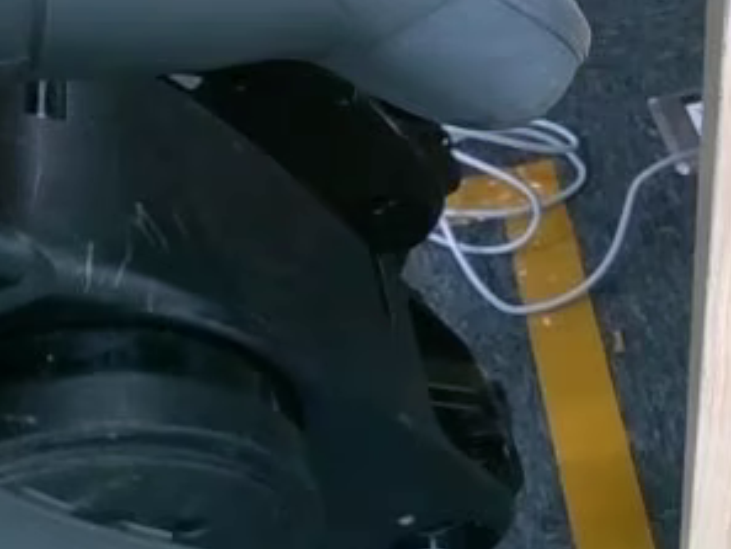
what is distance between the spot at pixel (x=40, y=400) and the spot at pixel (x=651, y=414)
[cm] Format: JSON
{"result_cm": 70.1}
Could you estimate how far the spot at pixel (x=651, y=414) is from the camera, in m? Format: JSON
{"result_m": 0.897}
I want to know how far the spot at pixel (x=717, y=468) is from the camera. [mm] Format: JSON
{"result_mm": 419}
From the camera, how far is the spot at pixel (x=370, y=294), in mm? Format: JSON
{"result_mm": 408}
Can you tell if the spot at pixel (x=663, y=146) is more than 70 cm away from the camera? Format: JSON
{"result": true}
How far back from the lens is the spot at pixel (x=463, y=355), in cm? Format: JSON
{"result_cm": 45.2}
